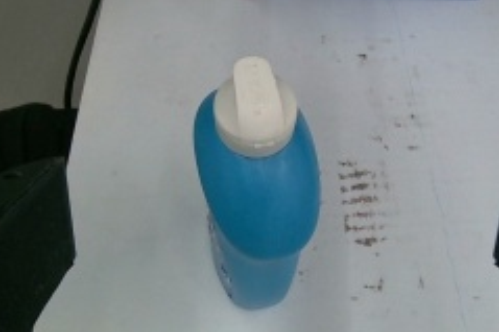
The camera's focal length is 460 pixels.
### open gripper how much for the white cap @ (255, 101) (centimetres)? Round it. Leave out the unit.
3

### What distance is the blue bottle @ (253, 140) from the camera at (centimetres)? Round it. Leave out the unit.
17

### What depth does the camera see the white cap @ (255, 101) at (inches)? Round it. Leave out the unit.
7

